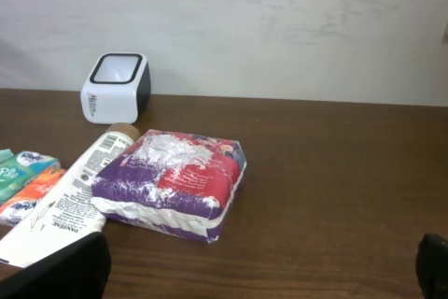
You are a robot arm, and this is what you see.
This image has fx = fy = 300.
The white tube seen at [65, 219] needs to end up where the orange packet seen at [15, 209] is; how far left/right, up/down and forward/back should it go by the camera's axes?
left: 6.6 cm, up: 0.3 cm and forward: 2.4 cm
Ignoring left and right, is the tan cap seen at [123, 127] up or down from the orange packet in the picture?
up
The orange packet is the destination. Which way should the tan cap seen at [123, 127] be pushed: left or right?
left
